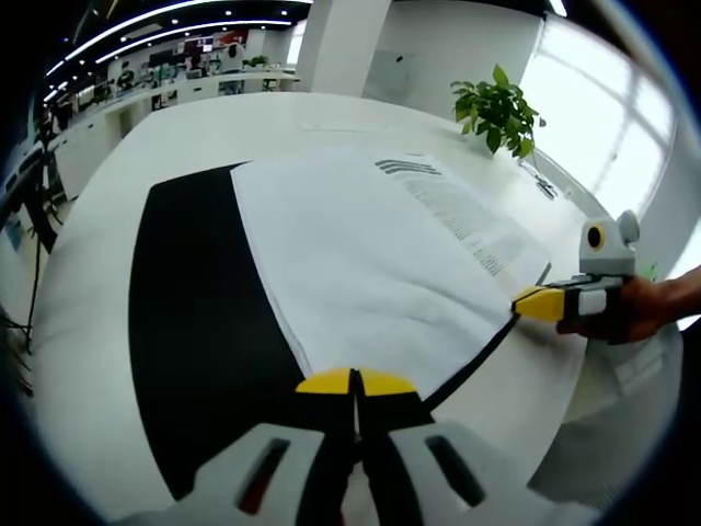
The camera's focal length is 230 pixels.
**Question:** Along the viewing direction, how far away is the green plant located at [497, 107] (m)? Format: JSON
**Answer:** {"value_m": 0.581}

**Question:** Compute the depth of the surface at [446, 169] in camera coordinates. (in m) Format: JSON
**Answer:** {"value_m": 0.382}

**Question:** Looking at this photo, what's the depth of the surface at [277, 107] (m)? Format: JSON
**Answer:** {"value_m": 0.509}

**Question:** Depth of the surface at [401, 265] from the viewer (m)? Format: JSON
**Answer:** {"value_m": 0.183}

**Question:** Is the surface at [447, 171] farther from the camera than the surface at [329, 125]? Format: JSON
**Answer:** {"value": false}

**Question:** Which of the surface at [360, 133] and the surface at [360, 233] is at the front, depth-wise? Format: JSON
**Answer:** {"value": "surface at [360, 233]"}

